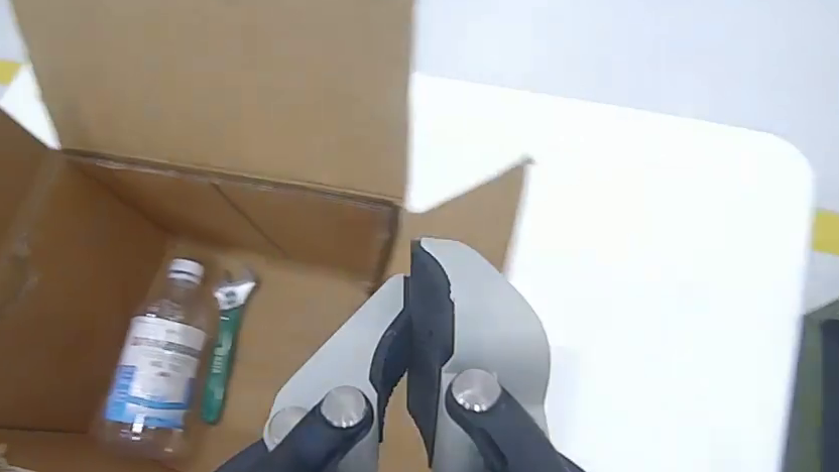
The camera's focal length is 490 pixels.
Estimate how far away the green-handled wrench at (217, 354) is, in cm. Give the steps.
True span ≈ 13.7 cm
Endpoints: (201, 415), (238, 276)
Apparent span = √((238 - 201)² + (415 - 276)²) = 144 px
Depth = focal length · true span / apparent span = 490 · 13.7 / 144 = 46.6 cm
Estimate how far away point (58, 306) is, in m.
0.42
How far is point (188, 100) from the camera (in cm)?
31.7
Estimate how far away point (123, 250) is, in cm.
46.9
